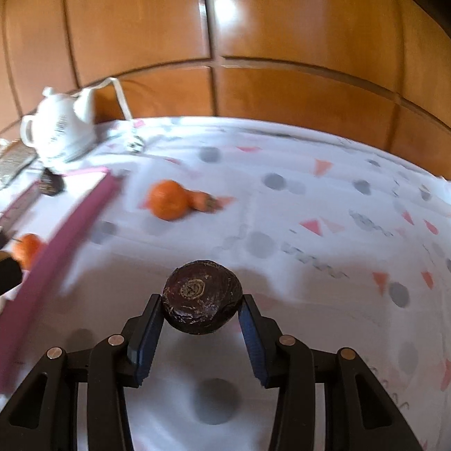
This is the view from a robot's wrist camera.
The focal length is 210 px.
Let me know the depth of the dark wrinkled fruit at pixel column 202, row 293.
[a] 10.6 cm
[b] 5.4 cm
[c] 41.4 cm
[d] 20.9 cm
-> [a]
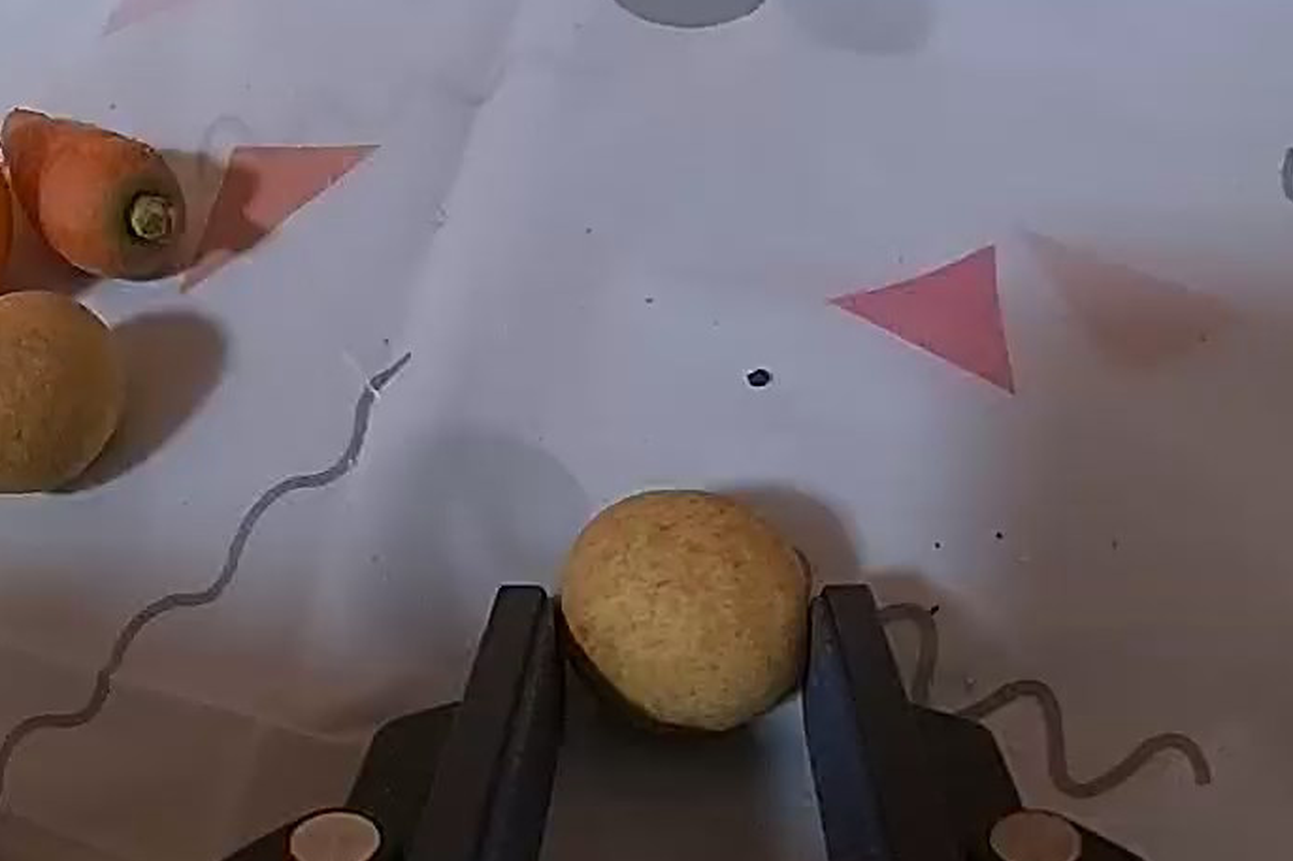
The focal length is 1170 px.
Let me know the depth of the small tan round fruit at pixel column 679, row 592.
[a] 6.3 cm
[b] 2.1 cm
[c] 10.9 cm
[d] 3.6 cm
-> [c]
